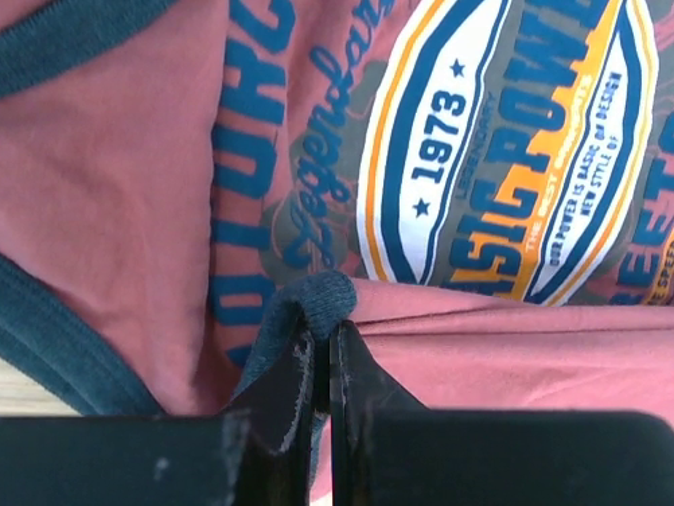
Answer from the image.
Of the point at (65, 67) and the point at (517, 159), the more distant from the viewpoint is the point at (517, 159).
distance from the point at (490, 250) to the point at (280, 84) is roughly 11 centimetres
The distance between the lens and the point at (81, 376) is 16 centimetres.
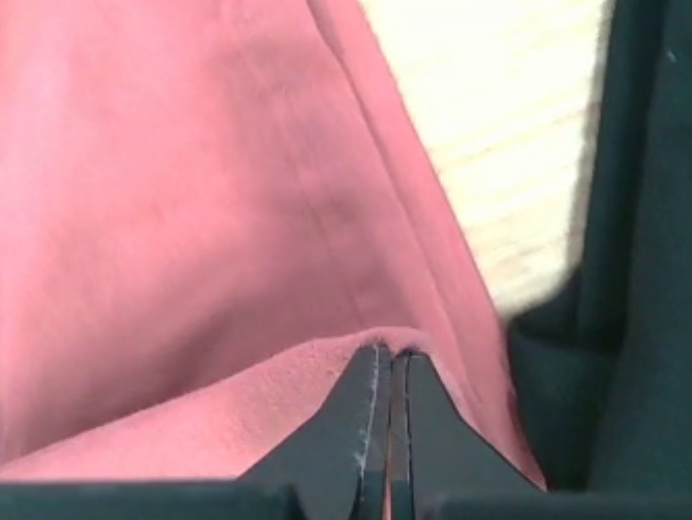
distance from the point at (460, 396) to the point at (140, 227) is roughly 9 centimetres
The distance between the lens and the point at (329, 283) is 21 centimetres.
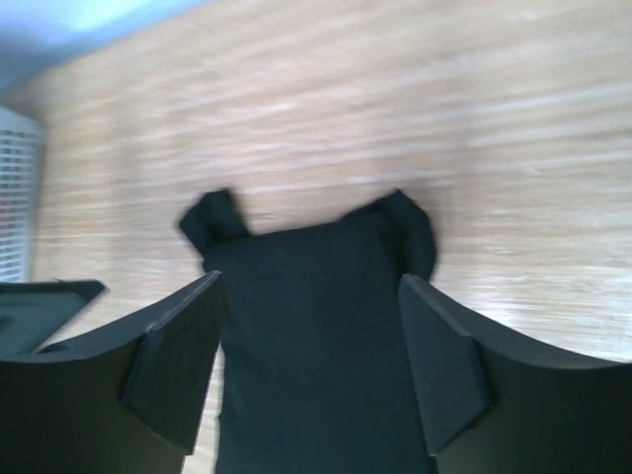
distance from the point at (139, 432) to the point at (611, 54) is roughly 26 centimetres
The distance between the lens and the point at (611, 54) is 20 centimetres.
